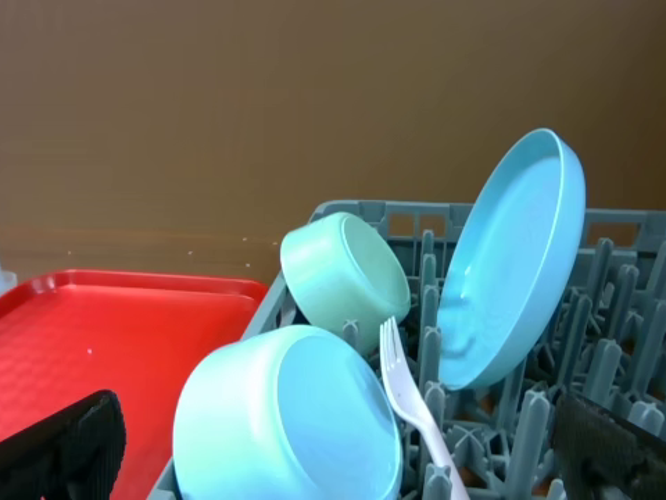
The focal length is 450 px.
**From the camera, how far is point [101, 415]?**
Roughly 8.7 cm from the viewpoint.

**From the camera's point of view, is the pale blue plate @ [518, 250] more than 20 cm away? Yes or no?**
Yes

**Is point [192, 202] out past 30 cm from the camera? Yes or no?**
Yes

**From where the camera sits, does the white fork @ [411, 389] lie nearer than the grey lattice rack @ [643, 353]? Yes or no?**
Yes

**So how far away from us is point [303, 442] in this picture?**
18.6 cm, roughly.

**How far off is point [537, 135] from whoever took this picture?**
Close to 29.9 cm.

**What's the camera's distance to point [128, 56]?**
It's 58.4 cm away.

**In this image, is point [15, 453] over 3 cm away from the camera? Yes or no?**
Yes

